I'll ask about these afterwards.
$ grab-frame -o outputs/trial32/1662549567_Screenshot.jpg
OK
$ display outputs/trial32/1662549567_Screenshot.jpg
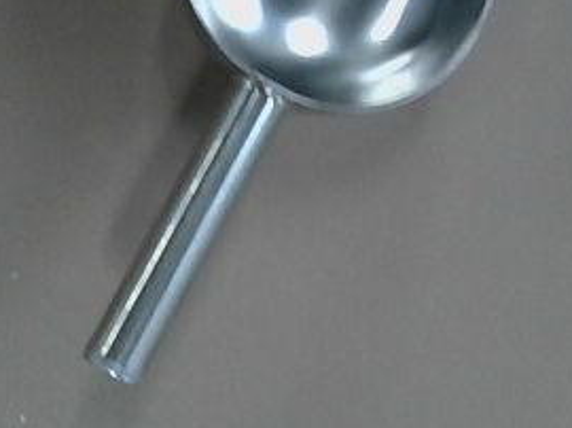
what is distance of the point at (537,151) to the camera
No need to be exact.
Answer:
Maybe 36 centimetres.
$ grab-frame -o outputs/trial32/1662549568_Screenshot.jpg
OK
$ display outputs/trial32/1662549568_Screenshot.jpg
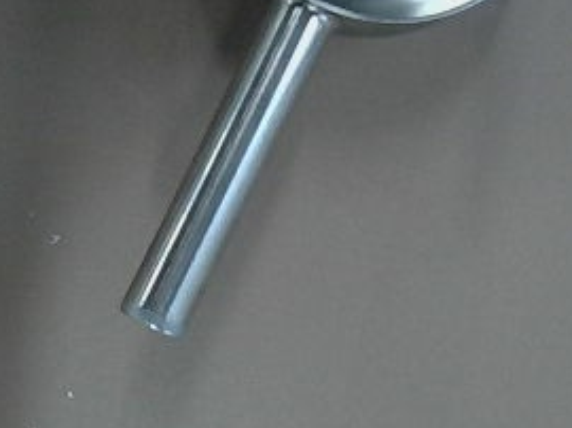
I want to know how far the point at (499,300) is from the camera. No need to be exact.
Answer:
Depth: 32 centimetres.
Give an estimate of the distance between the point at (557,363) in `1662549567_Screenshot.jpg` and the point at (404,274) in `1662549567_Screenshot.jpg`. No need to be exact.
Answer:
My estimate is 7 centimetres.
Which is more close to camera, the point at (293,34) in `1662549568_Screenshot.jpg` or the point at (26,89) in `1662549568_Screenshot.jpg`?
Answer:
It looks like the point at (293,34) in `1662549568_Screenshot.jpg` is nearer.
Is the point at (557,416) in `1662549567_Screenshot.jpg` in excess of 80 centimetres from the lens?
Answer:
No.
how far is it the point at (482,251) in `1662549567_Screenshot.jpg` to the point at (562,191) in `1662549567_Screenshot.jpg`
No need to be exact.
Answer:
4 centimetres or so.
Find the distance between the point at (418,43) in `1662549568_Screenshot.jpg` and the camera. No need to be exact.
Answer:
It's 31 centimetres away.
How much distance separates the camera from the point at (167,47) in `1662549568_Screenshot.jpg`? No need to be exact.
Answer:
Depth: 30 centimetres.
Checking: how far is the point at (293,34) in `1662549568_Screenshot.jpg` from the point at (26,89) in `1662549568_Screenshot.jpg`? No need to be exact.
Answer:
It's about 9 centimetres.
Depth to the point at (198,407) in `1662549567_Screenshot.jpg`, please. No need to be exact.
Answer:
The depth is 35 centimetres.
